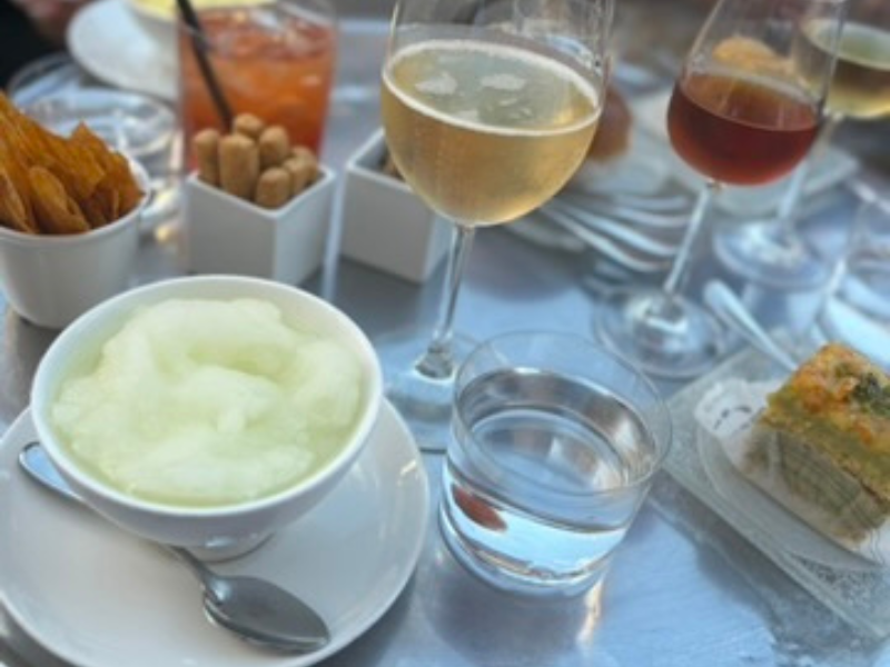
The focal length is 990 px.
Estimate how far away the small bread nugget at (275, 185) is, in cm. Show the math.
Edges: (273, 166), (273, 208)
Physical size: about 2.7 cm
Size in pixels = 208 - 166 = 42 px
Distance = focal length * physical size / size in pixels = 990 * 2.7 / 42 = 63.6 cm
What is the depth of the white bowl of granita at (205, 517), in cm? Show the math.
Edges: (30, 412), (377, 412)
Physical size: about 15.4 cm
Size in pixels = 377 - 30 = 347 px
Distance = focal length * physical size / size in pixels = 990 * 15.4 / 347 = 43.9 cm
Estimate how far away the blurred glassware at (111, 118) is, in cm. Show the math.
Edges: (12, 77), (179, 197)
Physical size: about 16.6 cm
Size in pixels = sqrt((179 - 12)^2 + (197 - 77)^2) = 206 px
Distance = focal length * physical size / size in pixels = 990 * 16.6 / 206 = 79.8 cm
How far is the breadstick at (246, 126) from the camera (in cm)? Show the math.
Edges: (233, 118), (264, 129)
Physical size: about 2.1 cm
Size in pixels = sqrt((264 - 233)^2 + (129 - 118)^2) = 33 px
Distance = focal length * physical size / size in pixels = 990 * 2.1 / 33 = 63.0 cm
